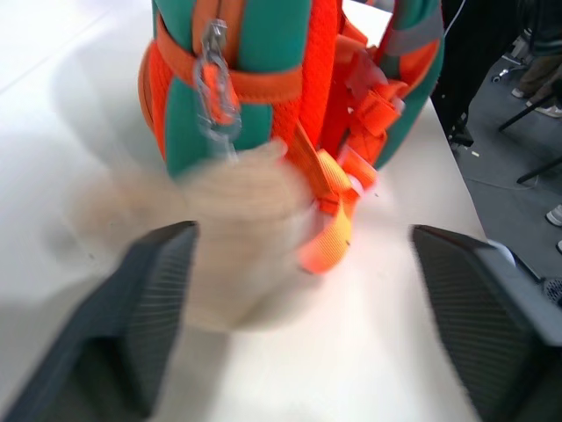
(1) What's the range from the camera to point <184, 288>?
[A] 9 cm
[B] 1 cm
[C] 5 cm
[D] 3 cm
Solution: A
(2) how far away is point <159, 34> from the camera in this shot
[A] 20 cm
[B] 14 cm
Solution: B
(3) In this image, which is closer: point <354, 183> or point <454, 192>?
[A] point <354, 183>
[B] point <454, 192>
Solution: A
